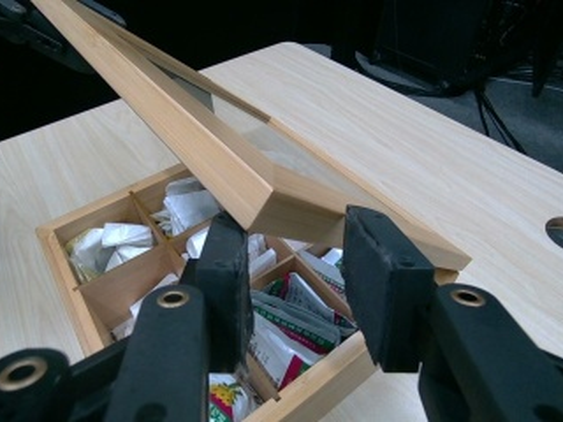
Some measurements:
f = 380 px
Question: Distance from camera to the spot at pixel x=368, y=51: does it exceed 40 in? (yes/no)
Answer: yes

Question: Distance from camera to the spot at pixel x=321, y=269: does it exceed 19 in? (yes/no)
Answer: no

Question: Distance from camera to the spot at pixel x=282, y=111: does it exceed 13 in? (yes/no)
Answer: yes

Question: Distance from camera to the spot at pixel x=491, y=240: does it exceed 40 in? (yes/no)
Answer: no

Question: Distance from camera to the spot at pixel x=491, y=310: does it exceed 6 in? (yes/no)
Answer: no

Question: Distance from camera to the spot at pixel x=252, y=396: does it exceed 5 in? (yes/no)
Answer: yes

